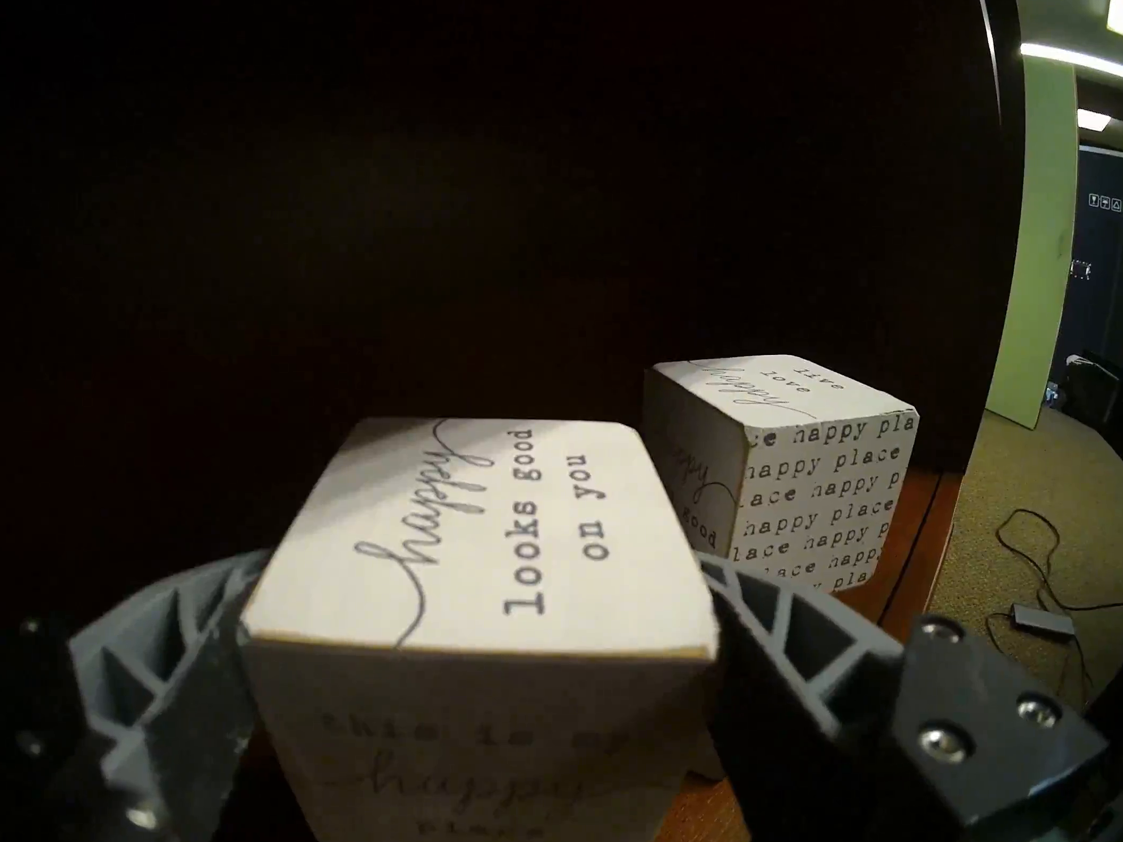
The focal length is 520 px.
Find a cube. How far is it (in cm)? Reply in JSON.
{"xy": [480, 622], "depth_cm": 8.1}
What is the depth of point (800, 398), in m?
0.179
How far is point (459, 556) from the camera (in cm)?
9.4
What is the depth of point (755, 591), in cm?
8.9
